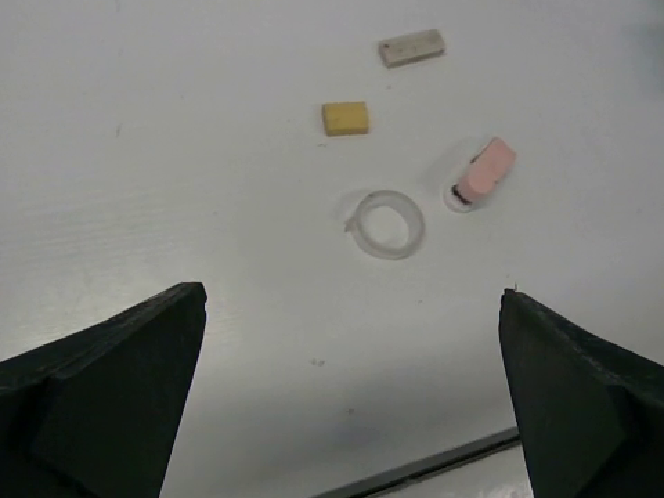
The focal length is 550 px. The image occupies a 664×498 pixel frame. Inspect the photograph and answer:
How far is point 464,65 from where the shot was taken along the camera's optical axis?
1.481 feet

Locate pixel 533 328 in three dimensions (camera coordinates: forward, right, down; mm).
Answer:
(115, 44, 17)

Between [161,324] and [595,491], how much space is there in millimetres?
92

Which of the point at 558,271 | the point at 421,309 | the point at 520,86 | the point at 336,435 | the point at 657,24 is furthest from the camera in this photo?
the point at 657,24

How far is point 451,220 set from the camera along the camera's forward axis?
0.420 meters

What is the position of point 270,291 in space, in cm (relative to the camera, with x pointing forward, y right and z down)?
(38.2, -4.2, 2.9)

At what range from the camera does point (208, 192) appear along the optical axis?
38.7 centimetres

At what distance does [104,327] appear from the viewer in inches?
4.43

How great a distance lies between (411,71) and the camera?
1.445 feet

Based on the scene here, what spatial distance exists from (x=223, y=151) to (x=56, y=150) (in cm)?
10.9

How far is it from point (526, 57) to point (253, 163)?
0.860 feet

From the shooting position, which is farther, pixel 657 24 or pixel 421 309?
pixel 657 24

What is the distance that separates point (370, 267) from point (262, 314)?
0.085 metres

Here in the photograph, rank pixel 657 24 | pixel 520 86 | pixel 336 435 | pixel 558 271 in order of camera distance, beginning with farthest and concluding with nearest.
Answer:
pixel 657 24
pixel 520 86
pixel 558 271
pixel 336 435

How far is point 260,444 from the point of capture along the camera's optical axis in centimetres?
36.0

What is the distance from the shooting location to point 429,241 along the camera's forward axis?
16.23 inches

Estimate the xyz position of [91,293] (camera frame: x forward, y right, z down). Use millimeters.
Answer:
(359, -153, 29)

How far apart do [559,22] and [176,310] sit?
19.03 inches

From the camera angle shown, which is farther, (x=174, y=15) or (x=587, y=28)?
(x=587, y=28)

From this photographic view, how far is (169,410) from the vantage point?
13.0 centimetres

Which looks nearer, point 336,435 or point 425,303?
point 336,435

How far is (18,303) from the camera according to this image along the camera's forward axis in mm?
350

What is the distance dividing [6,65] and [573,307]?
451 mm
